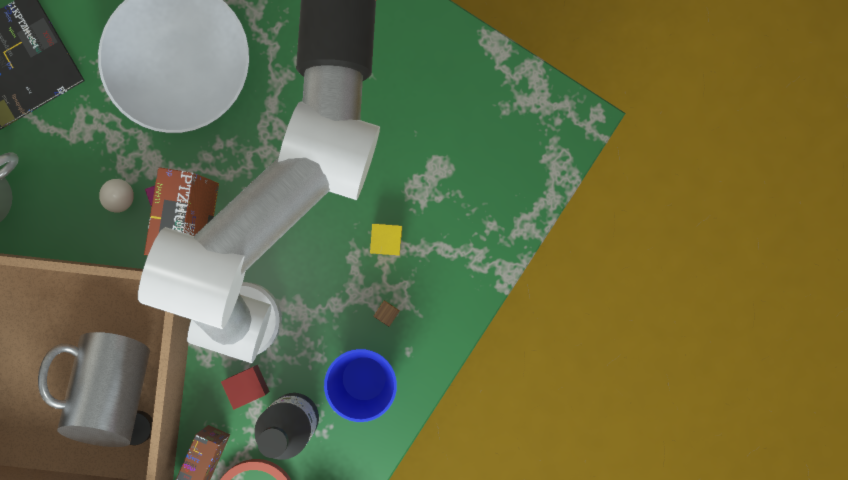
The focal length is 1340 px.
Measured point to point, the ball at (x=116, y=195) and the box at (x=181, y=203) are 0.6ft apart.
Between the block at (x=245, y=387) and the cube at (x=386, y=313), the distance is 0.6ft.
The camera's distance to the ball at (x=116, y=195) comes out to 5.1ft.
